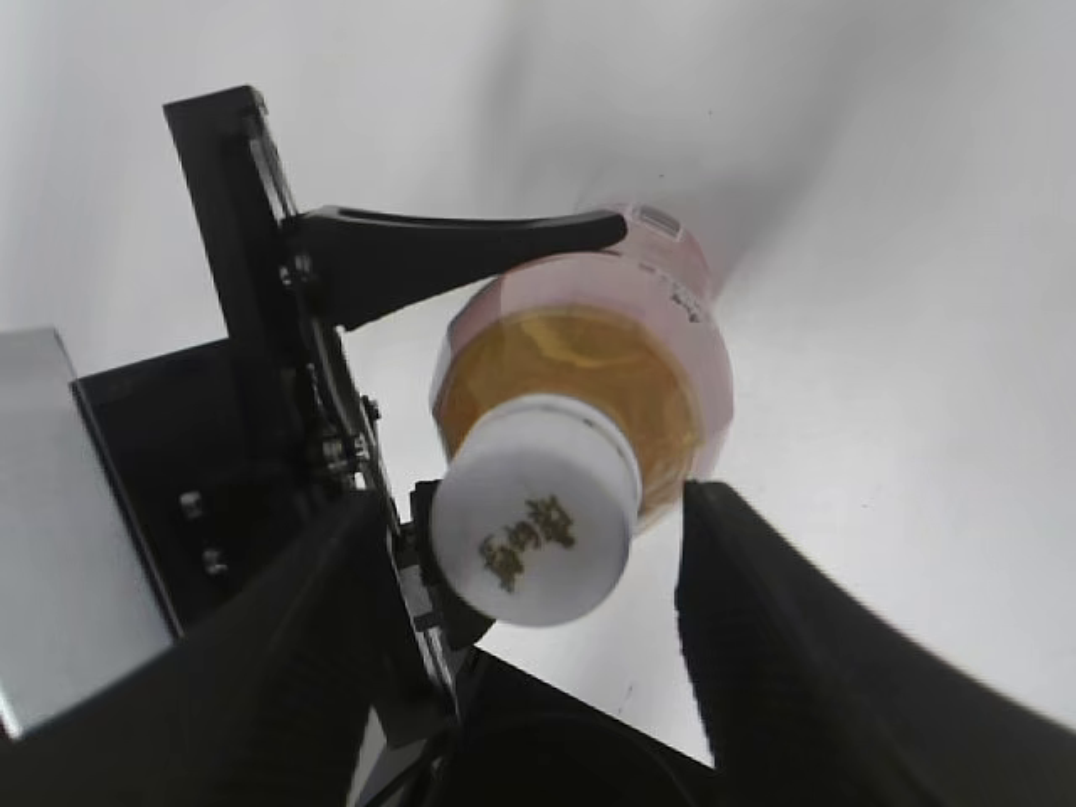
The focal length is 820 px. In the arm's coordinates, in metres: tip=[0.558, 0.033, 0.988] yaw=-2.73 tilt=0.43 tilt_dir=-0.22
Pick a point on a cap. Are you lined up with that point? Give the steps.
Cap: pixel (537, 523)
Spot straight below the gripper: (549, 528)
Gap right in the image ≈ -0.003 m
Gap up in the image ≈ 0.001 m
Image right, in the arm's axes = (cos(yaw), sin(yaw)) = (cos(-2.73), sin(-2.73)) = (-0.916, -0.400)
Image up, in the arm's axes = (-sin(yaw), cos(yaw)) = (0.400, -0.916)
Move = gap right × image right + gap up × image up = -0.003 × (-0.916, -0.400) + 0.001 × (0.400, -0.916) = (0.003, 0.000) m
New position = tip + move = (0.558, 0.033) + (0.003, 0.000) = (0.561, 0.033) m
Length of the move = √(0.003² + 0.000²) = 0.003 m
Lined up (within 0.02 m)? 0.003 < 0.02, so yes
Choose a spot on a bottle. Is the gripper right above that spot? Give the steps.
Bottle: pixel (673, 337)
Spot straight below the gripper: (549, 528)
Gap right in the image ≈ 0.009 m
Gap up in the image ≈ 0.023 m
Image right, in the arm's axes = (cos(yaw), sin(yaw)) = (cos(-2.73), sin(-2.73)) = (-0.916, -0.400)
Image up, in the arm's axes = (-sin(yaw), cos(yaw)) = (0.400, -0.916)
Move = gap right × image right + gap up × image up = 0.009 × (-0.916, -0.400) + 0.023 × (0.400, -0.916) = (0.001, -0.025) m
New position = tip + move = (0.558, 0.033) + (0.001, -0.025) = (0.559, 0.008) m
Length of the move = √(0.001² + (-0.025)²) = 0.025 m
Lined up (within 0.02 m)? 0.025 ≥ 0.02, so no
